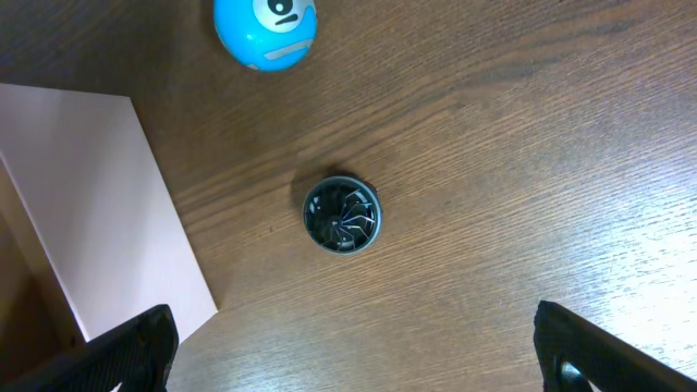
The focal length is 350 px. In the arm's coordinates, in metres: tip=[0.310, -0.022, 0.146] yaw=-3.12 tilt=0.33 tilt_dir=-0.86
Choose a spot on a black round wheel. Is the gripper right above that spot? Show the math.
Black round wheel: at (342, 211)
Going straight down, the gripper lands at: (395, 207)
Error right in the image ≈ -0.032 m
Error up in the image ≈ 0.001 m
Image right, in the arm's axes = (cos(yaw), sin(yaw)) = (cos(-3.12), sin(-3.12)) = (-1.000, -0.022)
Image up, in the arm's axes = (-sin(yaw), cos(yaw)) = (0.022, -1.000)
Move = error right * image right + error up * image up = -0.032 * (-1.000, -0.022) + 0.001 * (0.022, -1.000) = (0.032, 0.000) m
New position = tip + move = (0.310, -0.022) + (0.032, 0.000) = (0.342, -0.022) m
Length of the move = sqrt(0.032^2 + 0.000^2) = 0.032 m
Lined up (within 0.02 m)? 0.032 >= 0.02, so no
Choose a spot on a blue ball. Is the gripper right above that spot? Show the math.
Blue ball: at (267, 27)
Going straight down, the gripper lands at: (395, 207)
Error right in the image ≈ -0.067 m
Error up in the image ≈ 0.106 m
Image right, in the arm's axes = (cos(yaw), sin(yaw)) = (cos(-3.12), sin(-3.12)) = (-1.000, -0.022)
Image up, in the arm's axes = (-sin(yaw), cos(yaw)) = (0.022, -1.000)
Move = error right * image right + error up * image up = -0.067 * (-1.000, -0.022) + 0.106 * (0.022, -1.000) = (0.069, -0.105) m
New position = tip + move = (0.310, -0.022) + (0.069, -0.105) = (0.379, -0.127) m
Length of the move = sqrt(0.069^2 + (-0.105)^2) = 0.126 m
Lined up (within 0.02 m)? 0.126 >= 0.02, so no
